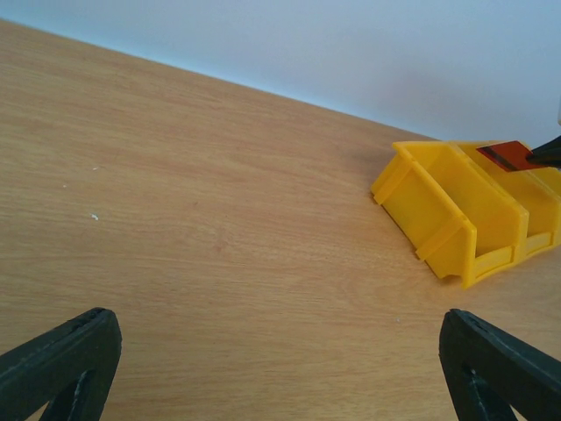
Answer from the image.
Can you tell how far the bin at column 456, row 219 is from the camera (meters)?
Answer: 0.357
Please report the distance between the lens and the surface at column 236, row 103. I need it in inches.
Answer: 19.8
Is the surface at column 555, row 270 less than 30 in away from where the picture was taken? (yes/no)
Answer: yes
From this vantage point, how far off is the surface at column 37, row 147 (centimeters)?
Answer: 32.2
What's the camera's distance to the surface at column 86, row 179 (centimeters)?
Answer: 31.7
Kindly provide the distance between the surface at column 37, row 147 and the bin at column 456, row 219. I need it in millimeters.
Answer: 422
